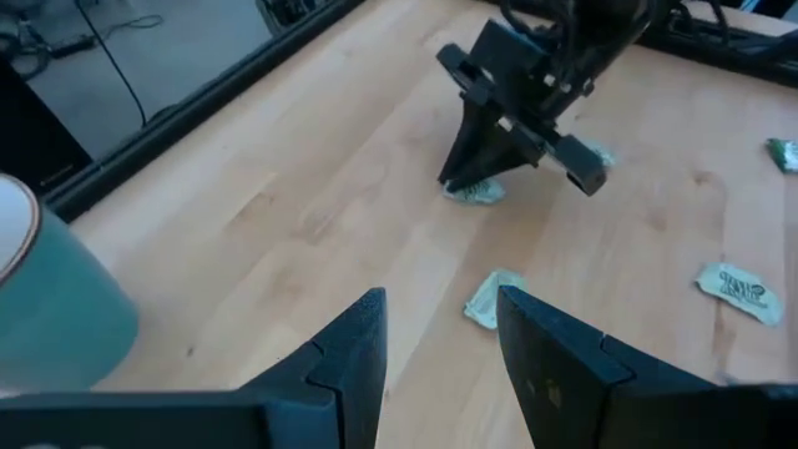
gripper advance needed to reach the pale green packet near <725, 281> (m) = 0.182
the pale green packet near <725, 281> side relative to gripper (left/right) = right
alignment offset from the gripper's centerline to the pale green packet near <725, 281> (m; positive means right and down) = (0.239, 0.089)
